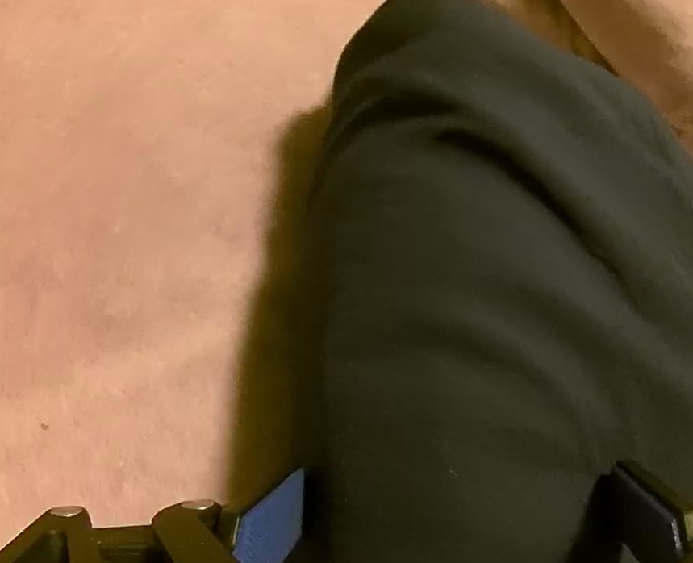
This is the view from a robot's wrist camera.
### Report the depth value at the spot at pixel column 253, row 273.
The spot at pixel column 253, row 273 sits about 9.8 in away.

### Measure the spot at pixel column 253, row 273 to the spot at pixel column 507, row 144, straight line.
Best guess: 4.7 in.

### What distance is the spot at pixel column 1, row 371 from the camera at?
Roughly 6.8 in from the viewpoint.

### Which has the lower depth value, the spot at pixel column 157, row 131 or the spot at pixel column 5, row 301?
Should be the spot at pixel column 5, row 301.

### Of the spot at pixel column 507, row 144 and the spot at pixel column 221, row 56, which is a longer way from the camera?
The spot at pixel column 221, row 56 is further.

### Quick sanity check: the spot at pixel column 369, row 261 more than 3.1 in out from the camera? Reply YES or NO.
YES

